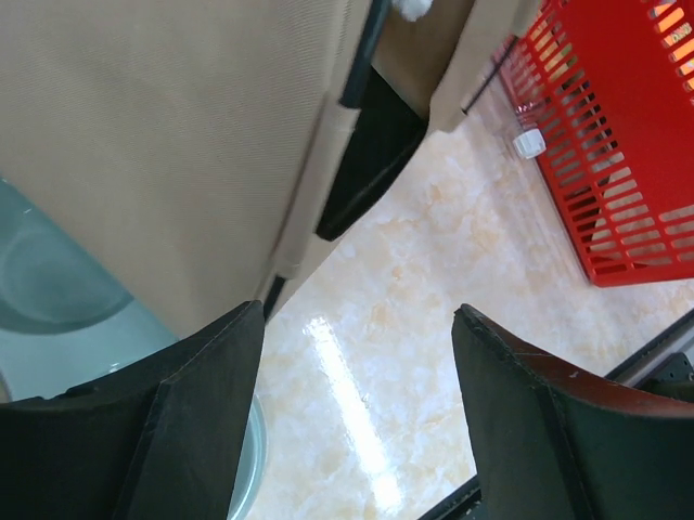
The distance between the lens and the spot at (541, 61) is 20.2 inches.
In the real scene, the spot at (541, 61) and the spot at (316, 378) are separated by 18.1 inches, point to point.
The spot at (678, 40) and the spot at (424, 196) sit about 10.6 inches from each other.
The z-distance from the camera to the spot at (678, 40) is 15.1 inches.
